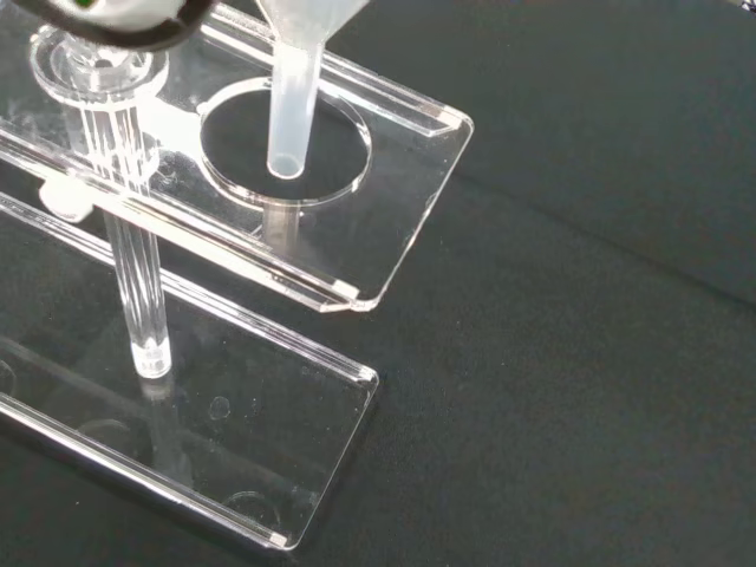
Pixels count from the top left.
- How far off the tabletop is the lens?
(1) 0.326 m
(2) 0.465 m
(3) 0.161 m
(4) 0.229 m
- 1
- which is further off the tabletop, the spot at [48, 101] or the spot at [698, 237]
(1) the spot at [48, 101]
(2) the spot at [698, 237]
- 1
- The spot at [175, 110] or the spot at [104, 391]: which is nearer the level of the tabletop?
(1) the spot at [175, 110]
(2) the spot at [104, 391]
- 2
